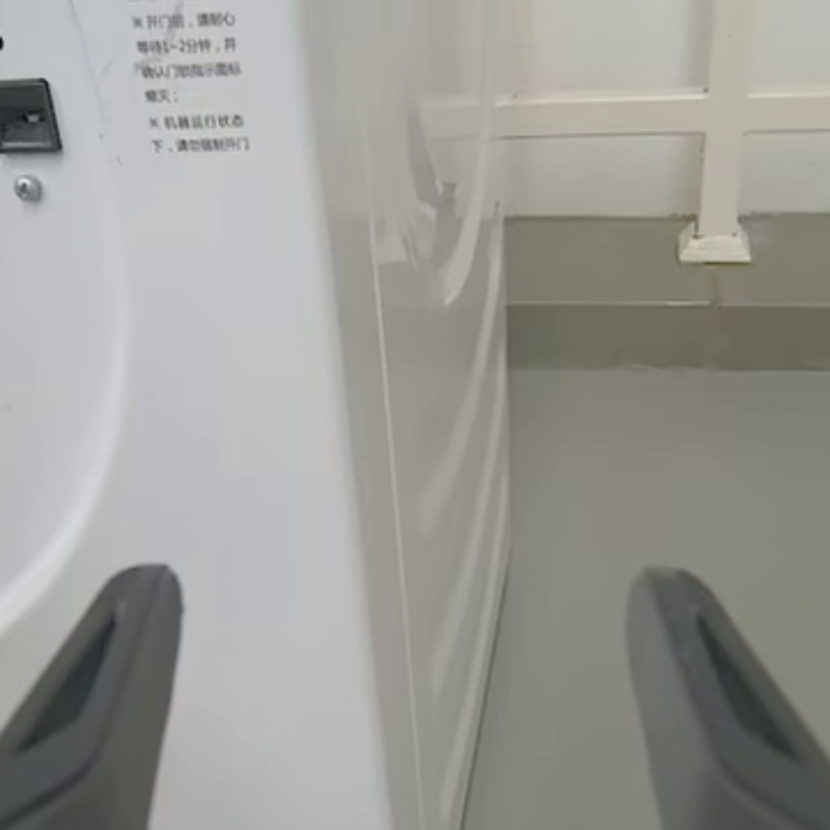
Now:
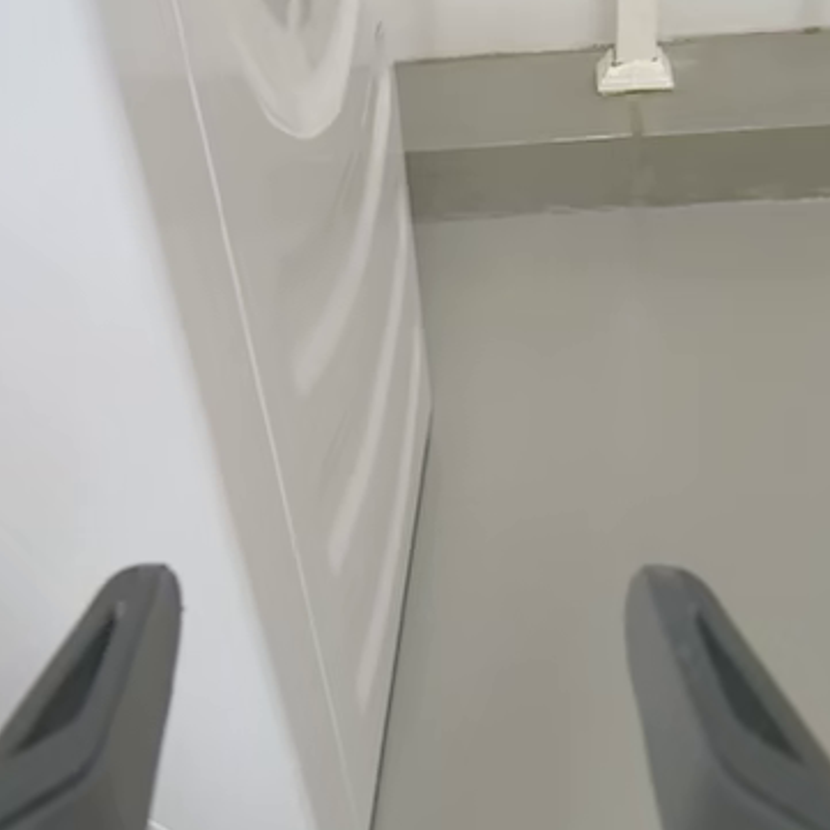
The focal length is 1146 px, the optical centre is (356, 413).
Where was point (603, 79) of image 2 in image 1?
[685, 249]
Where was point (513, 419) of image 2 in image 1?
[586, 564]
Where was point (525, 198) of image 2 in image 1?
[603, 353]
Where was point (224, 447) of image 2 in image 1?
[372, 579]
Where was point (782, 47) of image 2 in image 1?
out of view
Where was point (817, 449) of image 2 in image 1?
out of view
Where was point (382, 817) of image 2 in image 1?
out of view
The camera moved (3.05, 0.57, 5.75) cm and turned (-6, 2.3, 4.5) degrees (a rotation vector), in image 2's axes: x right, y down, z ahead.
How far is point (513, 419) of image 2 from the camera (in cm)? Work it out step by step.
Same point in image 1: (586, 564)
Lens distortion: small
Corrected for the turn = (586, 564) rotated by (6, -2.3, -4.5) degrees = (543, 426)
Shift in x = 543 - 513 = 30 px
Pixels from centre = 543 - 356 = 187 px
Depth = (focal length × move right - pixels from centre × move ahead) / shift = (1146 × 3.05 - 187 × 5.75) / 30 = (3495.3 - 1075.25) / 30 = 2420.05 / 30 = 80.7 cm
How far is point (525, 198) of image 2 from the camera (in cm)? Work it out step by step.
Same point in image 1: (603, 353)
Lens distortion: small
Corrected for the turn = (603, 353) rotated by (6, -2.3, -4.5) degrees = (548, 215)
Shift in x = 548 - 525 = 23 px
Pixels from centre = 548 - 356 = 192 px
Depth = (focal length × move right - pixels from centre × move ahead) / shift = (1146 × 3.05 - 192 × 5.75) / 23 = (3495.3 - 1104) / 23 = 2391.3 / 23 = 104.0 cm
